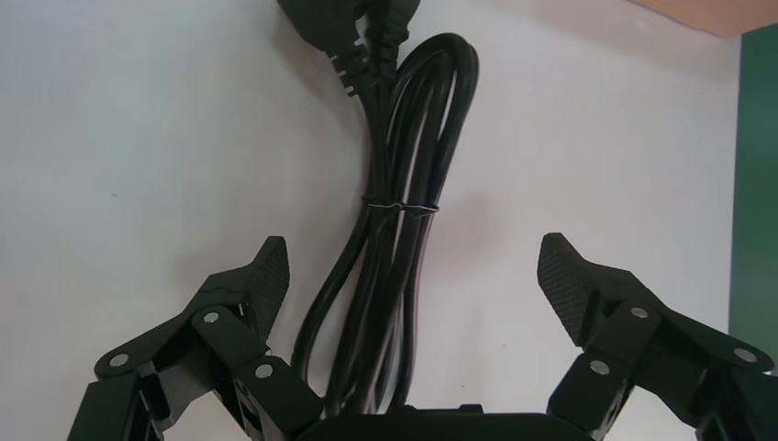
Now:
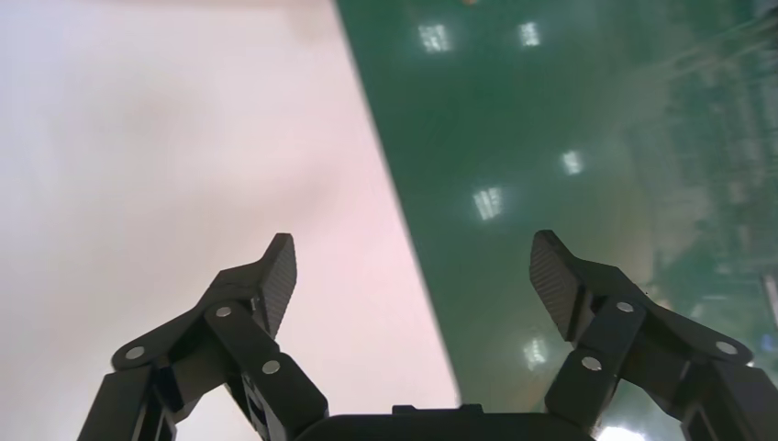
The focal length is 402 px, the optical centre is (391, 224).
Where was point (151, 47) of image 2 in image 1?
[560, 59]
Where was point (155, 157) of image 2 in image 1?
[528, 192]
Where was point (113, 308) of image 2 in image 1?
[443, 366]
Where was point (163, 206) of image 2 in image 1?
[519, 254]
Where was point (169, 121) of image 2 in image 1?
[551, 153]
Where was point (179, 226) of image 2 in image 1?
[525, 284]
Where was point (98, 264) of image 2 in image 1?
[446, 307]
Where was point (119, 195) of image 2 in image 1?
[487, 228]
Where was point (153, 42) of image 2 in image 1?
[563, 54]
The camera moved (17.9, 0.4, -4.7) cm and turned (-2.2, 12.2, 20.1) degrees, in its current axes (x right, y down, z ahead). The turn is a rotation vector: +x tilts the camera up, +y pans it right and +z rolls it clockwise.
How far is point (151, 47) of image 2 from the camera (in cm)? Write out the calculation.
Match in image 1: (560, 59)
Lens distortion: small
With the camera's turn undone = (560, 59) rotated by (2.2, -12.2, -20.1) degrees = (404, 17)
Disparity in x = 404 - 151 = 253 px
Pixels from centre = 404 - 391 = 13 px
Depth = (focal length × move right - pixels from centre × move ahead) / disparity = (402 × 17.9 - 13 × (-4.7)) / 253 = (7195.8 - (-61.1)) / 253 = 7256.9 / 253 = 28.7 cm
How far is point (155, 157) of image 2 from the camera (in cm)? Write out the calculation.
Match in image 1: (528, 192)
Lens distortion: small
With the camera's turn undone = (528, 192) rotated by (2.2, -12.2, -20.1) degrees = (419, 149)
Disparity in x = 419 - 155 = 264 px
Pixels from centre = 419 - 391 = 28 px
Depth = (focal length × move right - pixels from centre × move ahead) / disparity = (402 × 17.9 - 28 × (-4.7)) / 264 = (7195.8 - (-131.6)) / 264 = 7327.4 / 264 = 27.8 cm
